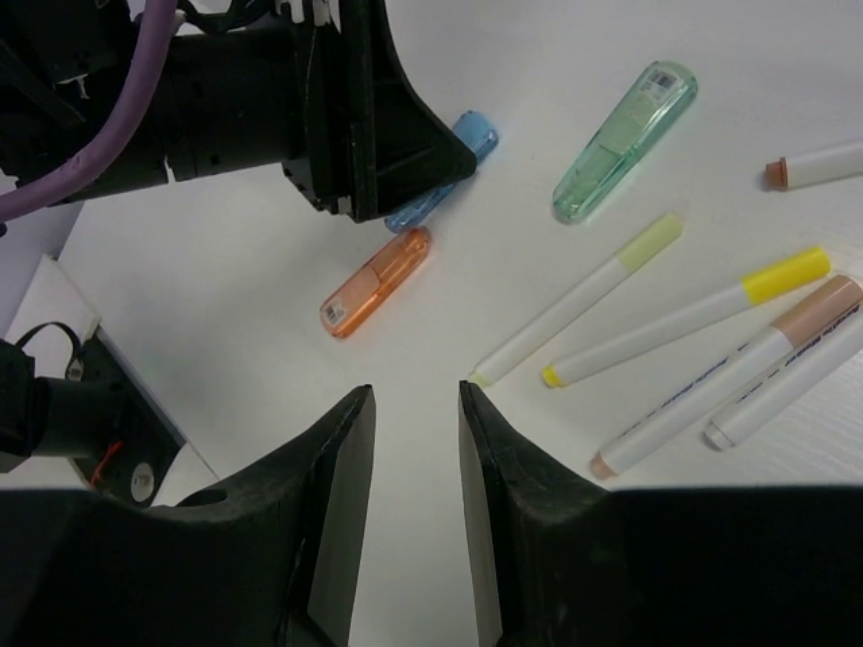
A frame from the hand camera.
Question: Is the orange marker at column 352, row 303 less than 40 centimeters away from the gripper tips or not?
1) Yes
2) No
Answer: 1

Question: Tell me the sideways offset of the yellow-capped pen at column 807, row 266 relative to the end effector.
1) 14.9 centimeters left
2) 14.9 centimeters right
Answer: 2

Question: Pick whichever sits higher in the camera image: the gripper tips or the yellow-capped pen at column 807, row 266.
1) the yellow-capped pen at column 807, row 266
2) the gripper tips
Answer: 1

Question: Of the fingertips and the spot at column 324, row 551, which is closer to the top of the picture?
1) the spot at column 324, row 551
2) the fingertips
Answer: 2

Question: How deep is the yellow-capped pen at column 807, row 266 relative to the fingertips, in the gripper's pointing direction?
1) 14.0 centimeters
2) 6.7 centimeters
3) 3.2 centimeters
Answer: 2

